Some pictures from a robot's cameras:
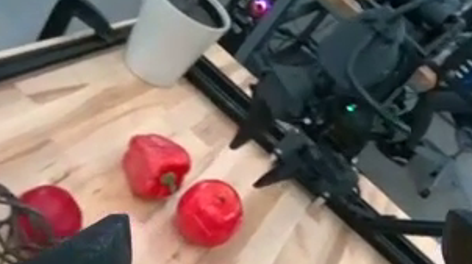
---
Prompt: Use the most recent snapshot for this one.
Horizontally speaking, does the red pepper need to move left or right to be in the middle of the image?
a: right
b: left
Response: a

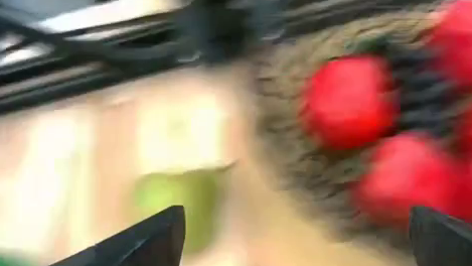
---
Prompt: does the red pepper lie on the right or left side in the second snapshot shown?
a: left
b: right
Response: b

